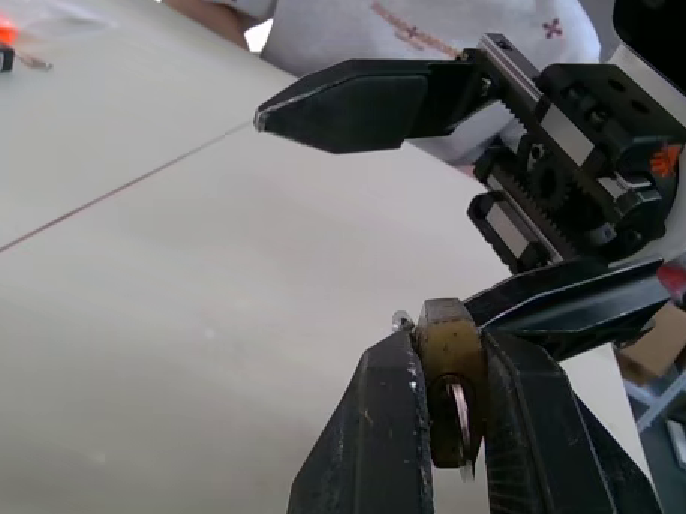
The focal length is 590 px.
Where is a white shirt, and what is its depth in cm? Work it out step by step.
Pixel: (340, 2)
Endpoints: (235, 9), (581, 9)
Size in pixels = 581 - 235 = 346 px
Real size ≈ 42.9 cm
Depth = focal length × real size / size in pixels = 590 × 42.9 / 346 = 73.2 cm
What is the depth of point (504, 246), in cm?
18.8
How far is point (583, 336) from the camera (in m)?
0.13
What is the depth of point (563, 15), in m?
0.69
